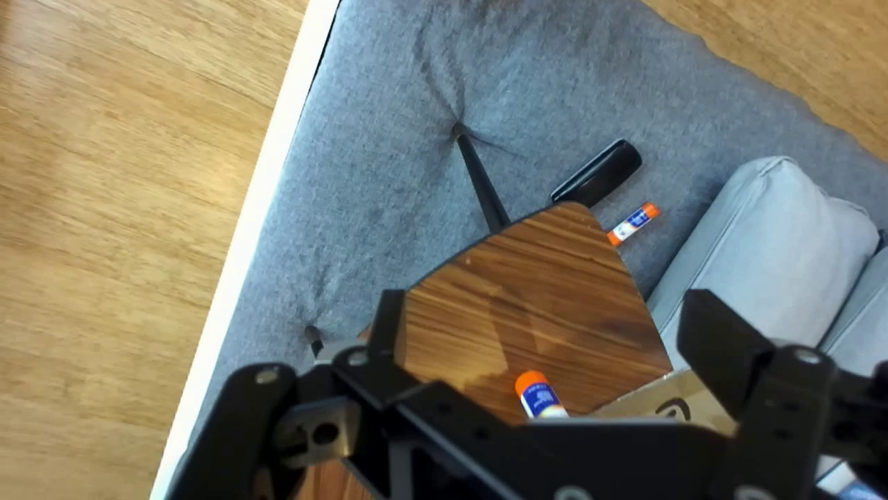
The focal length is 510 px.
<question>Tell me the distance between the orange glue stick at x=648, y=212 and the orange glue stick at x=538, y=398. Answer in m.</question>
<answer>0.604</answer>
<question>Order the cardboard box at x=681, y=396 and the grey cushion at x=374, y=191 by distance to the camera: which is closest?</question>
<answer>cardboard box</answer>
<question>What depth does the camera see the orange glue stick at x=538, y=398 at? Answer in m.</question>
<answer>0.392</answer>
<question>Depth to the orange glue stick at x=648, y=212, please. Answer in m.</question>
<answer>0.893</answer>
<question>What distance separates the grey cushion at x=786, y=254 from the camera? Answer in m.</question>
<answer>0.796</answer>
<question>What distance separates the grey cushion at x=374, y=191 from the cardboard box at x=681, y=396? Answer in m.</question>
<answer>0.578</answer>
